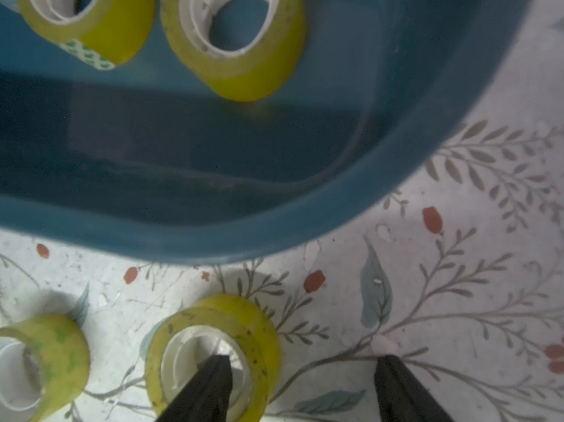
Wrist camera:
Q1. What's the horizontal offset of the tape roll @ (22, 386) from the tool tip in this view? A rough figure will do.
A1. 13 centimeters to the left

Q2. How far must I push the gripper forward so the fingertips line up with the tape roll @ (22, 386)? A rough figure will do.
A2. Roughly 1 centimeter

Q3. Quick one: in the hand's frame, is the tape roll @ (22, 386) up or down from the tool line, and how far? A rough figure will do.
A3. 3 centimeters down

